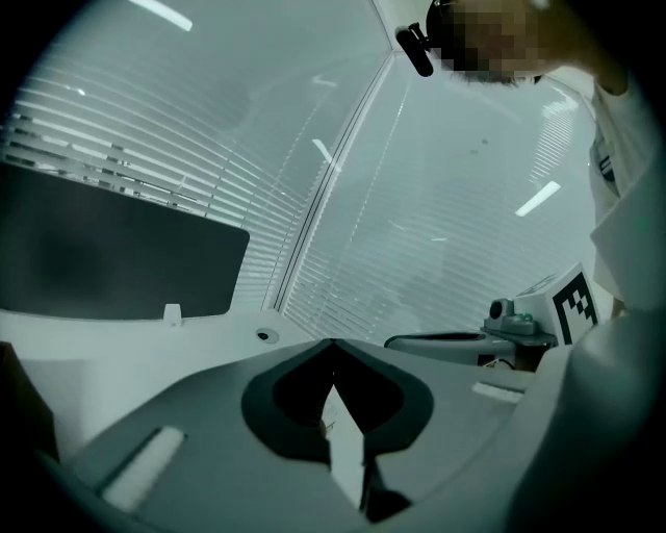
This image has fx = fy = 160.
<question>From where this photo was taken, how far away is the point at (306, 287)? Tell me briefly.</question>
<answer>The scene depth at the point at (306, 287) is 57.1 cm.</answer>
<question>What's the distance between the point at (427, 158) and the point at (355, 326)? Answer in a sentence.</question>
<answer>The vector from the point at (427, 158) to the point at (355, 326) has a length of 59.1 cm.</answer>
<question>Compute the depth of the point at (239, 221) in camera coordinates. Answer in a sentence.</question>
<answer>The distance between the lens and the point at (239, 221) is 36.8 cm.</answer>
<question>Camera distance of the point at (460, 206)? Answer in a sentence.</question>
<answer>The point at (460, 206) lies at roughly 35.8 cm from the camera.</answer>
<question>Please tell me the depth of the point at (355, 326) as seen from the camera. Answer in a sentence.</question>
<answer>The z-distance from the camera to the point at (355, 326) is 47.4 cm.</answer>
